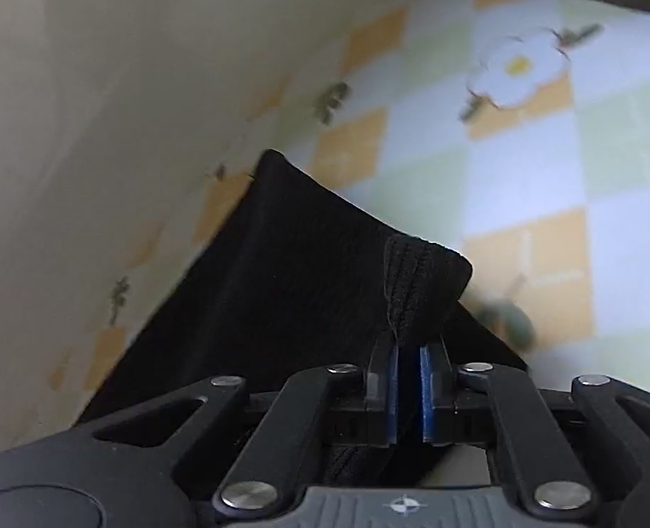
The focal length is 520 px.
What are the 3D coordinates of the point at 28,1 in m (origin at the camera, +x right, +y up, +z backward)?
(-0.215, 0.173, -0.296)

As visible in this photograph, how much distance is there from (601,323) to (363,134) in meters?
0.185

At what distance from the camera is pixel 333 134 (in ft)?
1.066

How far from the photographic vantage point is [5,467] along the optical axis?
6.0cm

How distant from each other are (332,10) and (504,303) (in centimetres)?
30.5

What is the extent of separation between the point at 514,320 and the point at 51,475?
166 mm

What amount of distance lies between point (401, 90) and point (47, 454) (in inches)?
11.09

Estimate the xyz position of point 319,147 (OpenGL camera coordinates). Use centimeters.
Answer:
(-0.4, 7.2, -32.7)

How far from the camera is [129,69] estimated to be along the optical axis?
35.6 centimetres

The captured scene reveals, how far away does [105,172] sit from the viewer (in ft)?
1.283

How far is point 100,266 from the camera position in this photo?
0.435m

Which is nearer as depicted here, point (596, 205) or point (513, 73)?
point (596, 205)

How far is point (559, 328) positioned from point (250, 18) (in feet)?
1.061

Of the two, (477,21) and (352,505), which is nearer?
(352,505)

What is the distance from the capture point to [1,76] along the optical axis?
12.38 inches

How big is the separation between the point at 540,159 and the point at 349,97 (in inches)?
6.29

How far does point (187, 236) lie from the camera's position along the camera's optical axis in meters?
0.374

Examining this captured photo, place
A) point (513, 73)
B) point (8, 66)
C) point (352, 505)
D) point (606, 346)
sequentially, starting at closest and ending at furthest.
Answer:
point (352, 505)
point (606, 346)
point (513, 73)
point (8, 66)

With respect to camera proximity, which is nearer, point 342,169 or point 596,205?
point 596,205

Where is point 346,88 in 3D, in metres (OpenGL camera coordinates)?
(0.012, 0.117, -0.342)

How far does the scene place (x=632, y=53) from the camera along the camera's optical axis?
7.87 inches

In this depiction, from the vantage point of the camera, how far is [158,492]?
0.060m

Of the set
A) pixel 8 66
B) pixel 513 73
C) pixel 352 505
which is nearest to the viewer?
pixel 352 505
